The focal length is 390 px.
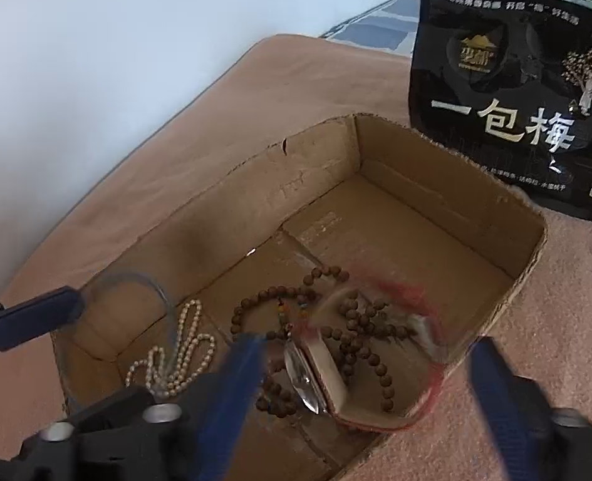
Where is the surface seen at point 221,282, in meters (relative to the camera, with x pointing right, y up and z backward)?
(-0.053, -0.029, -0.266)

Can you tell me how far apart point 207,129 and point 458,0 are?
280 mm

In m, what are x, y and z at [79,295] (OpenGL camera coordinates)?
(-0.110, -0.027, -0.172)

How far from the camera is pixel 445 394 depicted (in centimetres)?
18.9

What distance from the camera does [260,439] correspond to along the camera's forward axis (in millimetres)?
192

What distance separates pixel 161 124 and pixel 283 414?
0.371m

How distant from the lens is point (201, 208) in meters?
0.243

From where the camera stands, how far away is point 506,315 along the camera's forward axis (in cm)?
20.7

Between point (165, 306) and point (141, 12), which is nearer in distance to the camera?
point (165, 306)

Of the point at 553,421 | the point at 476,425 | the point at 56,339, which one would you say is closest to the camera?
the point at 553,421

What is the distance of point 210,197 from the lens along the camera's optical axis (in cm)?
24.4

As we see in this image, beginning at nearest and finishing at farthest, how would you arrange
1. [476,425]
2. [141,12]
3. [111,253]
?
1. [476,425]
2. [111,253]
3. [141,12]

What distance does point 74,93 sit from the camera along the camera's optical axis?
1.100 ft

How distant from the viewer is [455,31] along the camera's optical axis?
226mm

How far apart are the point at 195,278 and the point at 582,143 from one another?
28.9cm

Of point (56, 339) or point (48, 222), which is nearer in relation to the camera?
point (56, 339)

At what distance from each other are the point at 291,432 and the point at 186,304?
11.4 cm

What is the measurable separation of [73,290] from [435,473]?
204 mm

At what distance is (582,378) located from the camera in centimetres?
16.8

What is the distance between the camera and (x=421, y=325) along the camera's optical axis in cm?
21.0

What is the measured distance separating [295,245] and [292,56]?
29.7cm

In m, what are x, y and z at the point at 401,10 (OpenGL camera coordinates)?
(0.173, 0.410, -0.579)
